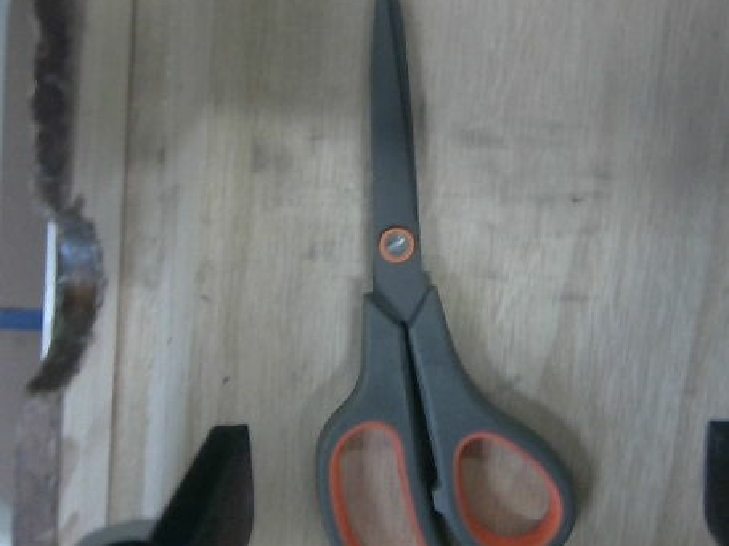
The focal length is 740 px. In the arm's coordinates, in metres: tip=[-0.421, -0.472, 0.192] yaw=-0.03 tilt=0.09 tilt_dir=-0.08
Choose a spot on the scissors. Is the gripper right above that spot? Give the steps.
Scissors: at (416, 399)
Spot straight below the gripper: (437, 338)
Error right in the image ≈ -0.006 m
Error up in the image ≈ -0.020 m
Image right, in the arm's axes = (cos(yaw), sin(yaw)) = (cos(-0.03), sin(-0.03)) = (1.000, -0.030)
Image up, in the arm's axes = (-sin(yaw), cos(yaw)) = (0.030, 1.000)
Move = error right × image right + error up × image up = -0.006 × (1.000, -0.030) + (-0.020) × (0.030, 1.000) = (-0.007, -0.020) m
Goal = tip + move = (-0.421, -0.472) + (-0.007, -0.020) = (-0.428, -0.492) m
Length of the move = √((-0.007)² + (-0.020)²) = 0.021 m
Lined up (within 0.02 m)? 0.021 ≥ 0.02, so no
